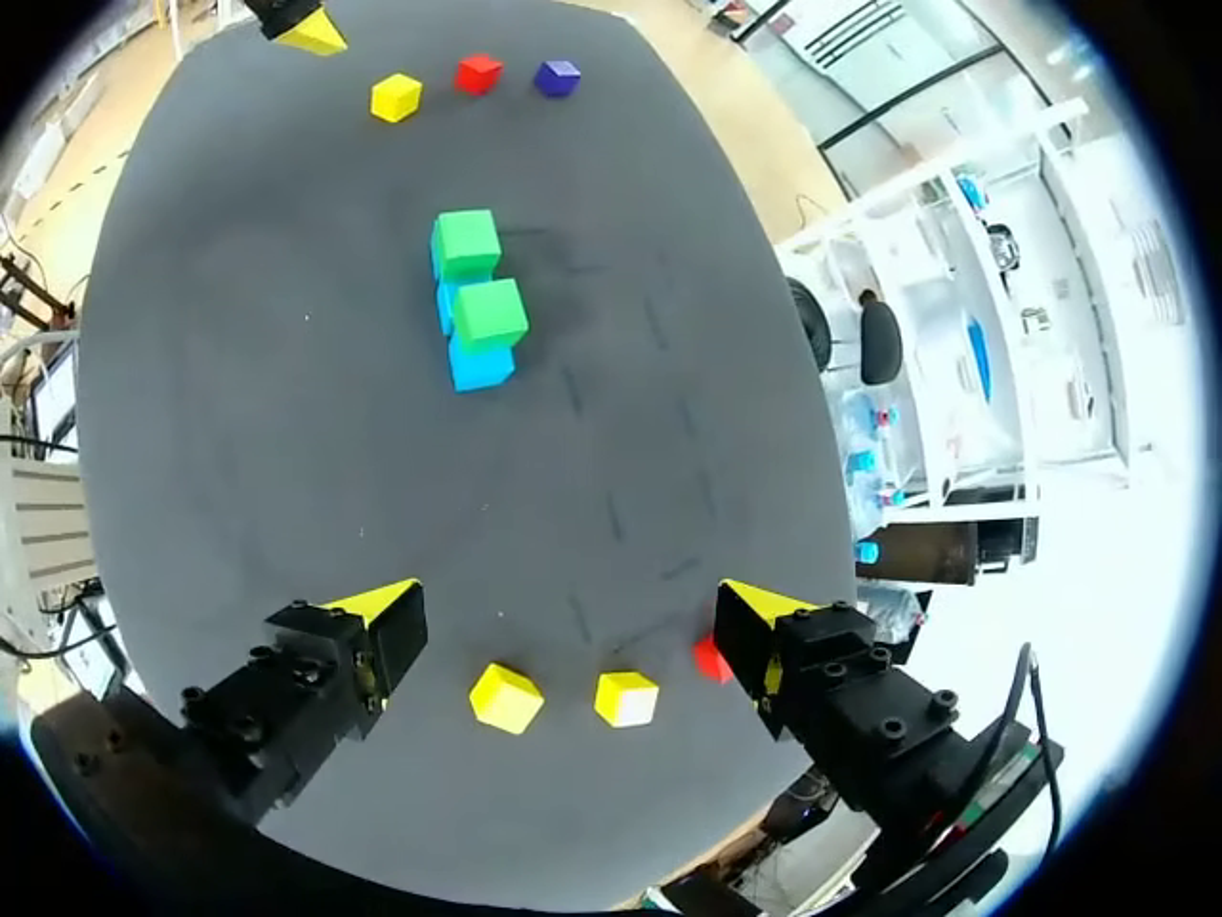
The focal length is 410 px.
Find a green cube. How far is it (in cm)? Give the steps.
Pixel: (489, 314)
Opposite edges: (455, 322), (525, 309)
Apparent span = √((525 - 455)² + (322 - 309)²) = 71 px
True span ≈ 3.5 cm
Depth = focal length × true span / apparent span = 410 × 3.5 / 71 = 20.2 cm
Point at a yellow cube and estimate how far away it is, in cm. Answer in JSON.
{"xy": [625, 698], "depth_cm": 22.2}
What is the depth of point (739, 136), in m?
1.69
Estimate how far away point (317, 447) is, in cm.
19.4
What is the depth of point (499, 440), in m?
0.24
